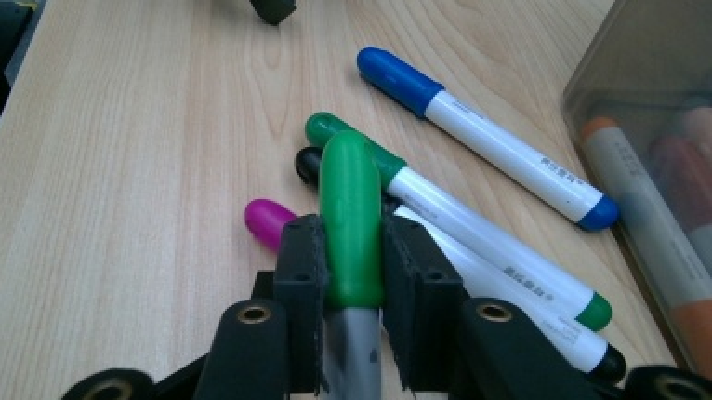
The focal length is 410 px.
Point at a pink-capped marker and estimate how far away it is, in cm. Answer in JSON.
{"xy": [266, 216], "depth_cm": 15.0}
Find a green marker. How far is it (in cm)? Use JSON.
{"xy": [571, 298], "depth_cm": 13.9}
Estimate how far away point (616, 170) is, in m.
0.167
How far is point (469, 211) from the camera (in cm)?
15.4
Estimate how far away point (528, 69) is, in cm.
22.2
